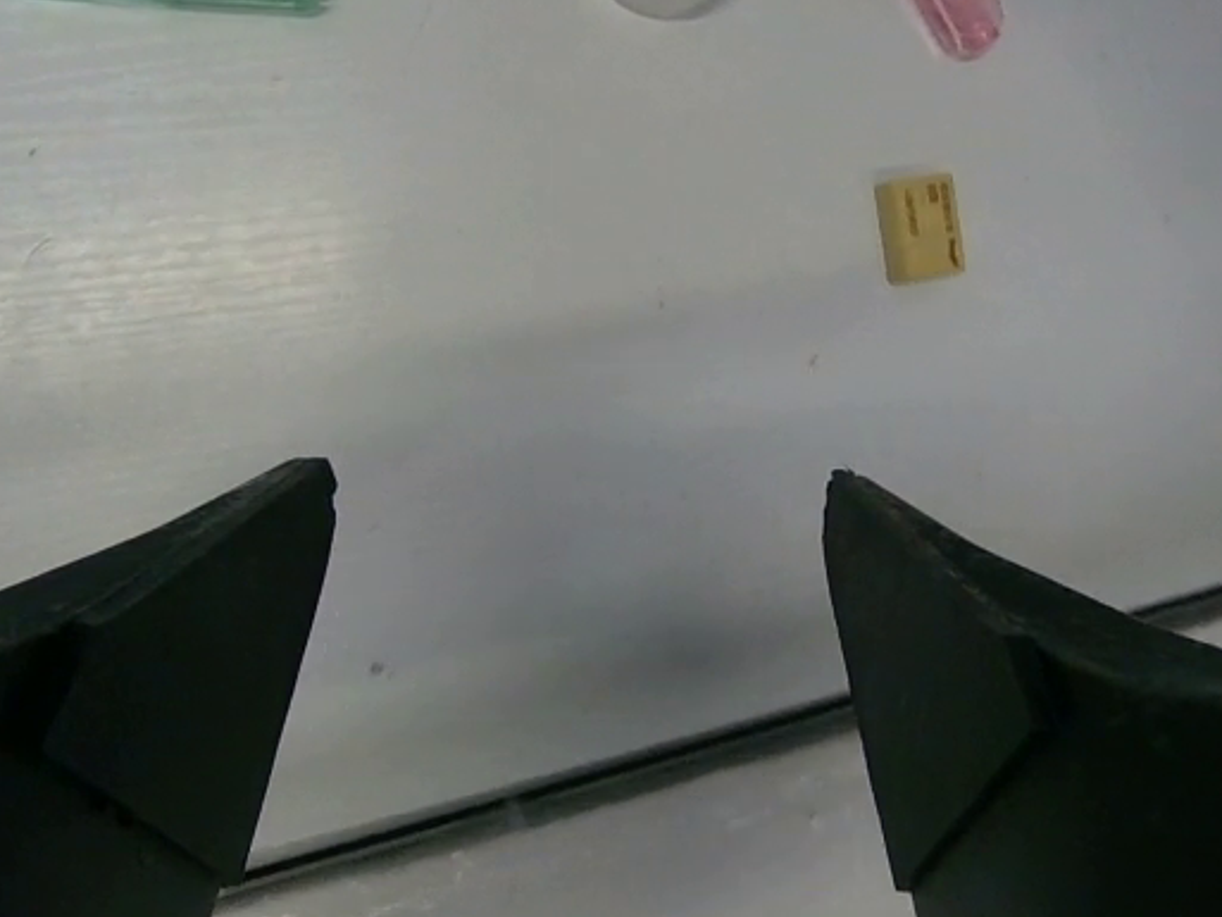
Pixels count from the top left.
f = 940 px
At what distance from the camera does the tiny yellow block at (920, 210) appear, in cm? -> 29.1 cm.
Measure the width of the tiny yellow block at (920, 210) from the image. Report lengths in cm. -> 2.5 cm.
